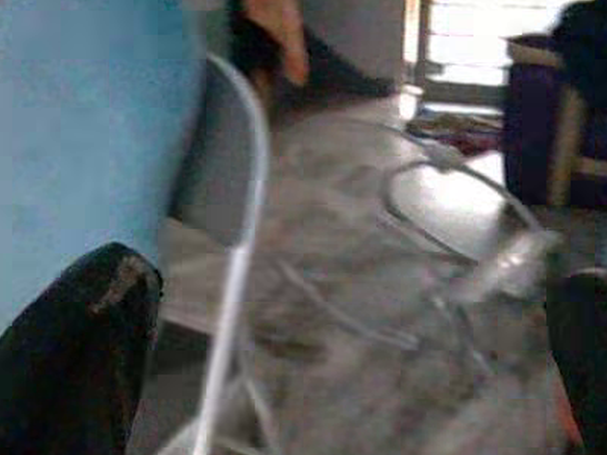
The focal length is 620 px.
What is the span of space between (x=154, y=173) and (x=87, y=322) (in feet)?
1.72

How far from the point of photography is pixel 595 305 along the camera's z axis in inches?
3.48

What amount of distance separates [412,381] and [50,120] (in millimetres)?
829

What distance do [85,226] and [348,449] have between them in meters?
0.64

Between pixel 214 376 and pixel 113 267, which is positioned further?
pixel 214 376

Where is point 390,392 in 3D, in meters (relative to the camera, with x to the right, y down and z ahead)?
(0.166, 0.312, 1.139)

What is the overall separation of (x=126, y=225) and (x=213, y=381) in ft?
0.57

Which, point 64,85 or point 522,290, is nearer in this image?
point 64,85

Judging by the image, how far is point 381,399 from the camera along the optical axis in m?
1.12

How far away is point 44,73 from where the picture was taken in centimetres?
60.2

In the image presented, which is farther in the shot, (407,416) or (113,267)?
(407,416)

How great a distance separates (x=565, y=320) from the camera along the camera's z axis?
0.10m

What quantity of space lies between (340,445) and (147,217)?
0.62m

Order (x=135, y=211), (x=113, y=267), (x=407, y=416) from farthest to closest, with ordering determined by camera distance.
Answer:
(x=407, y=416) > (x=135, y=211) > (x=113, y=267)

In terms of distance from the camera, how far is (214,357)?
1.969 ft

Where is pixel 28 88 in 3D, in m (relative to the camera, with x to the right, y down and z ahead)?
(-0.271, -0.136, 0.615)

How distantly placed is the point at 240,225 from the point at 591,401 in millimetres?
513

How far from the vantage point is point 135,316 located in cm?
8.7

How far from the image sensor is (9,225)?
2.079 feet

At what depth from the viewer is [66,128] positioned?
59.0 cm

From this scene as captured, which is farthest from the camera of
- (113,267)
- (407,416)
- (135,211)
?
(407,416)

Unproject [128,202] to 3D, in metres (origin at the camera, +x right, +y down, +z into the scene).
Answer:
(-0.164, -0.023, 0.579)

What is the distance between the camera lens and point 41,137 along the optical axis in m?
0.61
